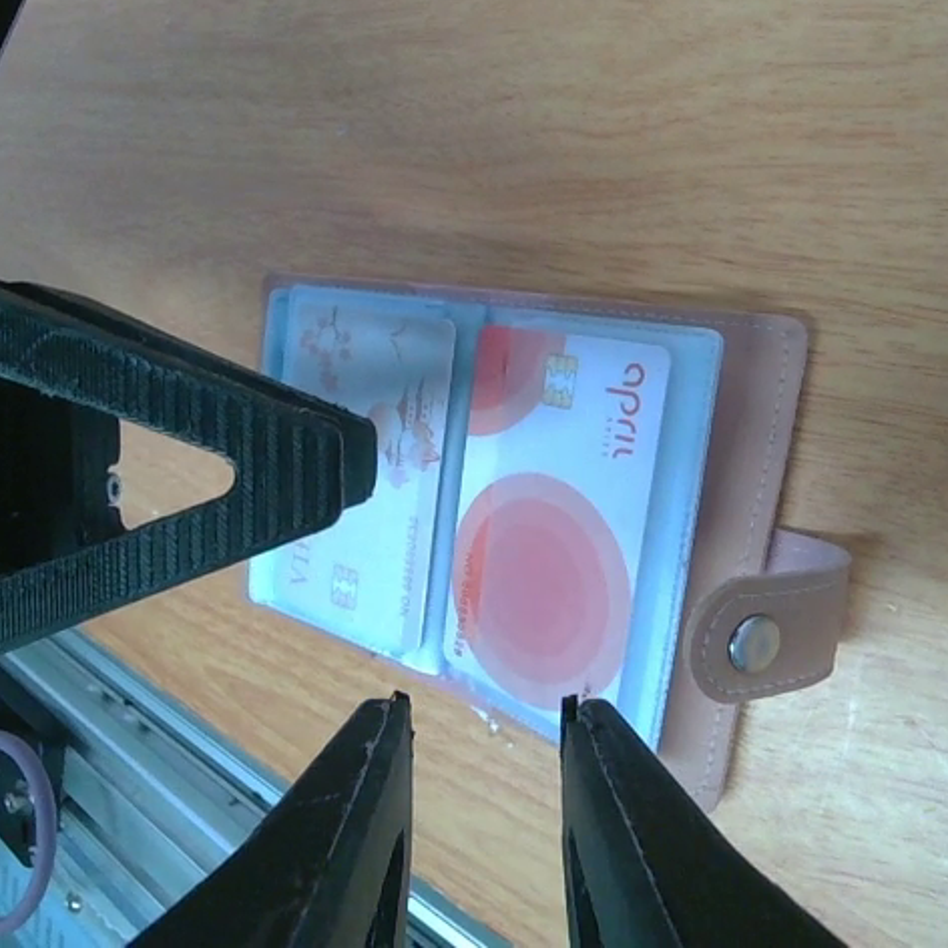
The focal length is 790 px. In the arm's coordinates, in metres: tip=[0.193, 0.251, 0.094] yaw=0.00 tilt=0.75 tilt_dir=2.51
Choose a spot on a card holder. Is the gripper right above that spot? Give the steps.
Card holder: at (752, 621)
Spot straight below the gripper: (733, 611)
Offset right in the image ≈ 0.016 m
Offset up in the image ≈ 0.007 m
Image right, in the arm's axes = (cos(yaw), sin(yaw)) = (cos(0.00), sin(0.00)) = (1.000, 0.000)
Image up, in the arm's axes = (-sin(yaw), cos(yaw)) = (0.000, 1.000)
Move = offset right × image right + offset up × image up = 0.016 × (1.000, 0.000) + 0.007 × (0.000, 1.000) = (0.016, 0.007) m
New position = tip + move = (0.193, 0.251) + (0.016, 0.007) = (0.209, 0.258) m
Distance to move = √(0.016² + 0.007²) = 0.017 m
Lined up (within 0.02 m)? 0.017 < 0.02, so yes
